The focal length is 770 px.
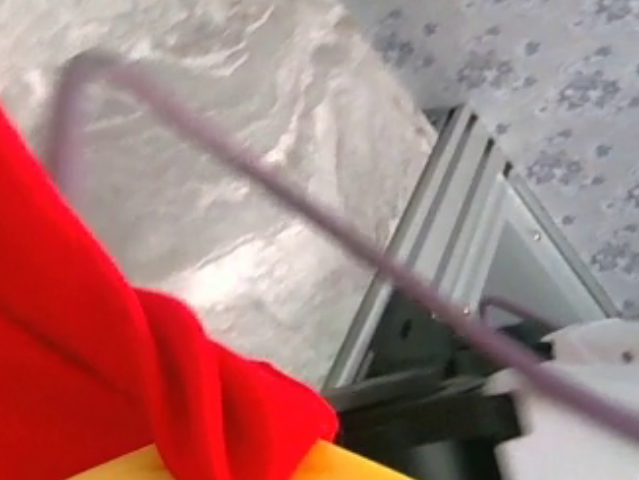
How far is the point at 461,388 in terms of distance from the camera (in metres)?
0.23

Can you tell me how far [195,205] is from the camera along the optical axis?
450mm

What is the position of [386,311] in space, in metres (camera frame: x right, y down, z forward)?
(0.045, 0.049, 0.549)

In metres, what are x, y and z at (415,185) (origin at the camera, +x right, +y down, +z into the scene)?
(0.075, -0.044, 0.625)

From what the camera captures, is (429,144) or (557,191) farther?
(557,191)

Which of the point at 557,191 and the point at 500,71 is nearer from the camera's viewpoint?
the point at 500,71

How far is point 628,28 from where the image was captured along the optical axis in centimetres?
62.2

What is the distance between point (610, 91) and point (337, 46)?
0.24 m

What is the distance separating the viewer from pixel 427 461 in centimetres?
23.2

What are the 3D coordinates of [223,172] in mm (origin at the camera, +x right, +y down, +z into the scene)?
(-60, -42, 472)

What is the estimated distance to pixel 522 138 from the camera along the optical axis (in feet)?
2.37

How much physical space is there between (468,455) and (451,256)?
0.41m

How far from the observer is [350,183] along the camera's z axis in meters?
0.56

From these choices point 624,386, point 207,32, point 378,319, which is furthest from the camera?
point 378,319

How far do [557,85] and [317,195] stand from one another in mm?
269

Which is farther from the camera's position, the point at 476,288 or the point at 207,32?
the point at 476,288

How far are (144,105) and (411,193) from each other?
250 mm

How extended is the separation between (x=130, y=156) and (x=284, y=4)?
0.671 feet

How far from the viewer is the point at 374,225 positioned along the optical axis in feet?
1.86

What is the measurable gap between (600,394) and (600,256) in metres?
0.59

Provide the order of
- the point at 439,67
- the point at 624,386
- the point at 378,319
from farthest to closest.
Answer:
the point at 439,67 > the point at 378,319 > the point at 624,386

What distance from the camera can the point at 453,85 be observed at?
2.324 ft

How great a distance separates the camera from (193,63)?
478mm
